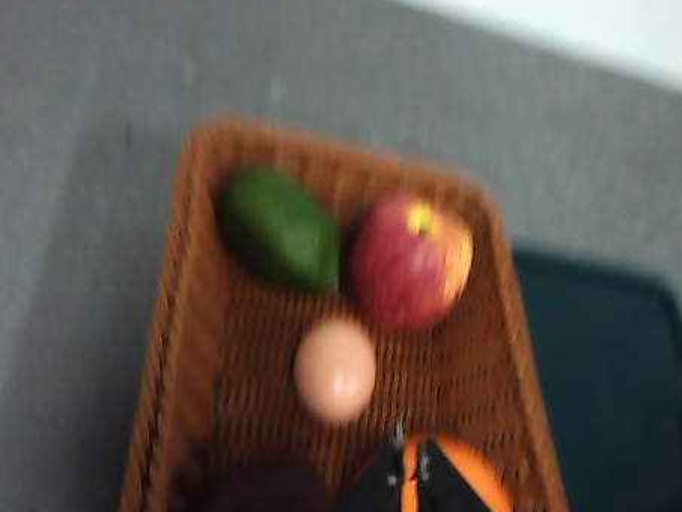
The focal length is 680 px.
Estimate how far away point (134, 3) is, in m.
0.518
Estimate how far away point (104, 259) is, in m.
0.388
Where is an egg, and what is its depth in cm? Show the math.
Location: (334, 366)
Edge pixels: (334, 318), (334, 425)
Size in pixels = 425 − 318 = 107 px
Real size ≈ 5.8 cm
Distance = focal length × real size ÷ size in pixels = 680 × 5.8 ÷ 107 = 36.9 cm
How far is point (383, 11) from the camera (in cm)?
65.1
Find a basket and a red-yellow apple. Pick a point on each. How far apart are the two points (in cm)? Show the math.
Basket: pixel (219, 407), depth ≈ 35.4 cm
Red-yellow apple: pixel (408, 268), depth ≈ 37.3 cm
Difference across the image ≈ 12.2 cm
Depth difference = 37.3 − 35.4 = 1.9 cm
Distance = √(difference across the image² + depth difference²) = √(12.2² + 1.9²) = 12.3 cm
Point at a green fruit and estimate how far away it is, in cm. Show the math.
Location: (274, 226)
Edge pixels: (228, 182), (338, 285)
Size in pixels = √((338 − 228)² + (285 − 182)²) = 151 px
Real size ≈ 8.3 cm
Distance = focal length × real size ÷ size in pixels = 680 × 8.3 ÷ 151 = 37.4 cm
